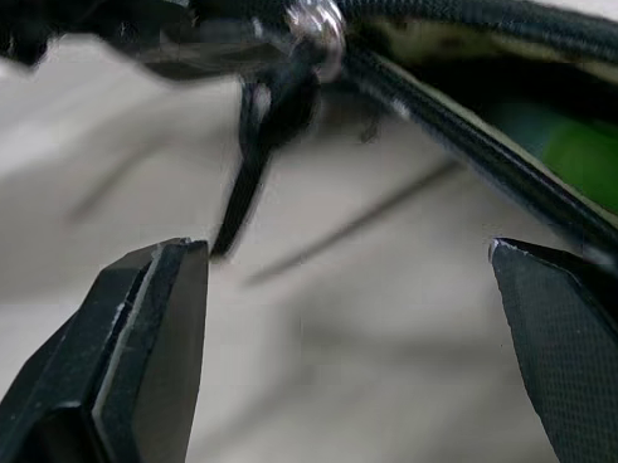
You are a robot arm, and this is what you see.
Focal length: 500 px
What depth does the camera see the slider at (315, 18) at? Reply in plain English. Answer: Close to 3.6 in.
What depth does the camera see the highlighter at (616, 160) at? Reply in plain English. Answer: Close to 3.7 in.
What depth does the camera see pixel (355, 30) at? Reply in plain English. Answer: Close to 3.7 in.
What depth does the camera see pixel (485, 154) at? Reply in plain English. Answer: Close to 3.5 in.
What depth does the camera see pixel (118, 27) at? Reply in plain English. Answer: Close to 5.3 in.
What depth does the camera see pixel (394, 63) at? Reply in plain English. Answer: Close to 3.8 in.
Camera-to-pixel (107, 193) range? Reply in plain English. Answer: Pixel (107, 193) sits about 8.2 in away.
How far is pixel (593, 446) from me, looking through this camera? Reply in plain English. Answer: 2.8 in from the camera.
